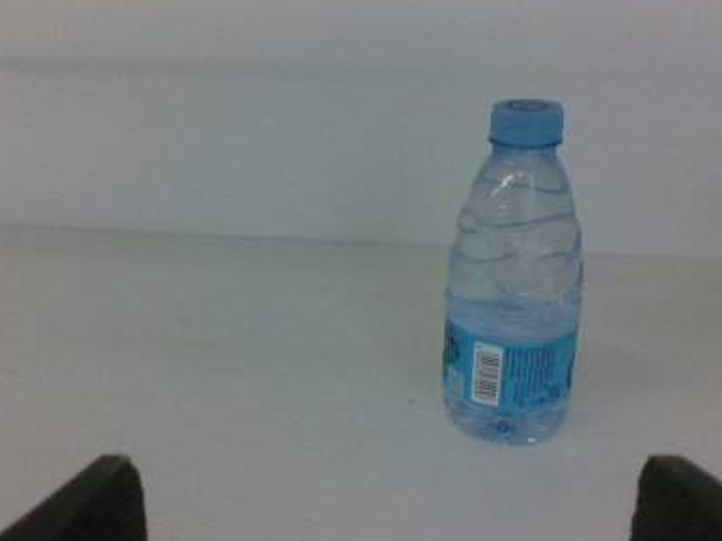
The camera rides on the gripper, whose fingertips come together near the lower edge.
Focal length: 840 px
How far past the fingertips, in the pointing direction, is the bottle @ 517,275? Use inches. 10 in
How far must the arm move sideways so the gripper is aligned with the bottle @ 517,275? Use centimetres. right 7 cm
